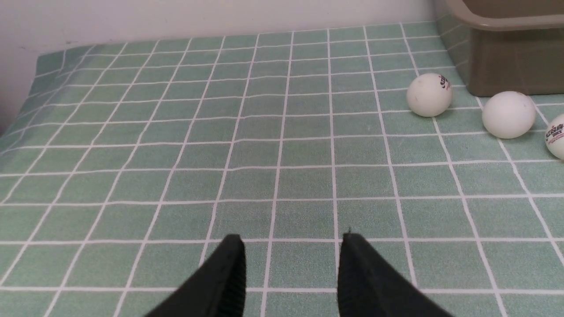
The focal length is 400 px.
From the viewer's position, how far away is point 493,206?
30.2 centimetres

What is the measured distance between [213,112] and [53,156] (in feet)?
0.529

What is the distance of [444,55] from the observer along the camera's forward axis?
469 mm

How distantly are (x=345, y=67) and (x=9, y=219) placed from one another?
0.368 metres

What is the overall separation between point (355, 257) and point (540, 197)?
0.891 ft

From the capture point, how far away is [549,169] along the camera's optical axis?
12.76 inches

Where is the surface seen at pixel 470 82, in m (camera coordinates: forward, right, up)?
(0.389, 0.182, 0.079)

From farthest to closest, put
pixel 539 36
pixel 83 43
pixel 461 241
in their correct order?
pixel 83 43 → pixel 539 36 → pixel 461 241

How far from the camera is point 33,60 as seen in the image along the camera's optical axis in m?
0.601

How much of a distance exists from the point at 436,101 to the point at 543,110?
10.8cm

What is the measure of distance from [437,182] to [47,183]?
341 millimetres

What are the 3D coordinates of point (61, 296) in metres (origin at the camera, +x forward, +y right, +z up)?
(0.275, -0.153, -0.092)

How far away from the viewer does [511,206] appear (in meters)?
0.300

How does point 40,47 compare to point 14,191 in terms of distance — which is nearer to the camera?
point 14,191

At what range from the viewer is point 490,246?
0.276 m

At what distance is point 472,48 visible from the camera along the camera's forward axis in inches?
13.97

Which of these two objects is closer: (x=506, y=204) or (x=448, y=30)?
(x=506, y=204)

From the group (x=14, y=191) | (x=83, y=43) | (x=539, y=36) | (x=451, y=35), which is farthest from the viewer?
(x=83, y=43)

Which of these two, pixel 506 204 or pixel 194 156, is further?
pixel 194 156

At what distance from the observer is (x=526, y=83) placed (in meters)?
0.378

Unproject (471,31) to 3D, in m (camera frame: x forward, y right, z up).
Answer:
(0.342, 0.161, 0.113)

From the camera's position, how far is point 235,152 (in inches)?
14.69

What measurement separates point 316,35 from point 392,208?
311 mm
